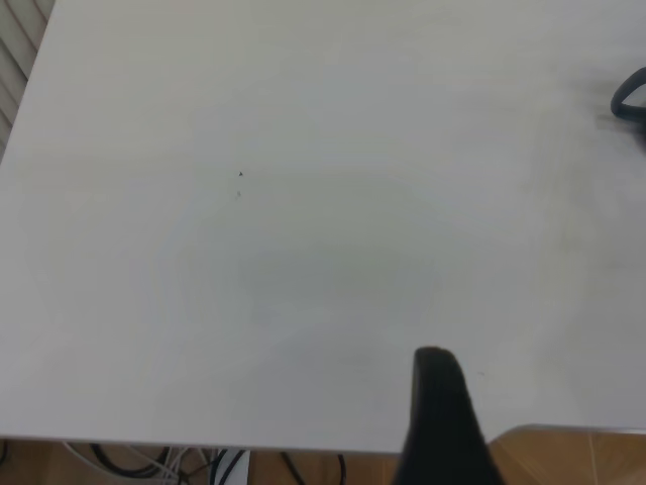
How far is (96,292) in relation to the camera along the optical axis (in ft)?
1.715

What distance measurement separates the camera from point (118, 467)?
1298 mm

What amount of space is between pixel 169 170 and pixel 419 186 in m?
0.231

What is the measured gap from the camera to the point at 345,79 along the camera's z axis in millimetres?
614

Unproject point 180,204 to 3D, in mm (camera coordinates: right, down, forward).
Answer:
(-135, -41, 557)

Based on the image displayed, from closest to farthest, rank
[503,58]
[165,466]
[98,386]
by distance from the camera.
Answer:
[98,386]
[503,58]
[165,466]

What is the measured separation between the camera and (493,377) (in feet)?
1.574

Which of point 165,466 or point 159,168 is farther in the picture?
point 165,466

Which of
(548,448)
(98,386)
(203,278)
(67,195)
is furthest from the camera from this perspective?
(548,448)

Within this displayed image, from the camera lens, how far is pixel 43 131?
0.598 metres

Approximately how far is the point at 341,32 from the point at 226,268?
28.3cm

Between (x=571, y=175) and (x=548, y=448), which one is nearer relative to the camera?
(x=571, y=175)

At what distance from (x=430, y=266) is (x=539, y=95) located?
21.2cm

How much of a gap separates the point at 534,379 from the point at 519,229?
13.0cm

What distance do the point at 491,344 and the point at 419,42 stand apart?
0.319 meters

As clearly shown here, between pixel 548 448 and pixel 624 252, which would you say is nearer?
pixel 624 252

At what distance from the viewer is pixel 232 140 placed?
58.6cm

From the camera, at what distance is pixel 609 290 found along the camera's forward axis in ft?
1.666

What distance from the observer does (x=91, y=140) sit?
59.1 centimetres

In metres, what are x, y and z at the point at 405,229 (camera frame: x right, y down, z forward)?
(0.066, -0.017, 0.539)

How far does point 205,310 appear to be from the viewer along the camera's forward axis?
0.512 metres

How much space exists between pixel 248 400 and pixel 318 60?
345 millimetres

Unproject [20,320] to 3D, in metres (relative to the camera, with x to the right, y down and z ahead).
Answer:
(-0.255, 0.058, 0.514)
